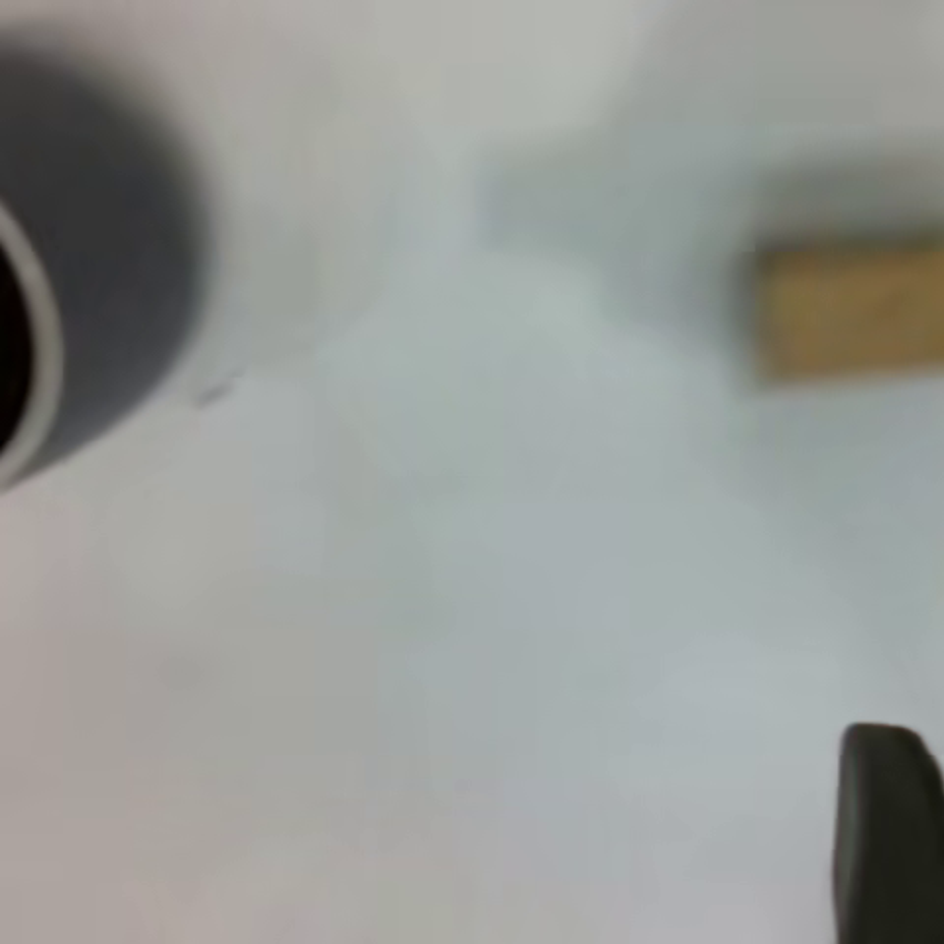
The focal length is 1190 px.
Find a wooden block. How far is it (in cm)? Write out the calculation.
Pixel: (846, 309)
Edges: (877, 248), (886, 371)
Apparent size = sqrt((886 - 877)**2 + (371 - 248)**2) = 123 px
Actual size ~ 3.0 cm
Depth = focal length * actual size / apparent size = 1190 * 3.0 / 123 = 29.0 cm
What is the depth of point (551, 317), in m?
0.315
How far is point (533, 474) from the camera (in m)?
0.334
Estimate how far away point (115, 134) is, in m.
0.286
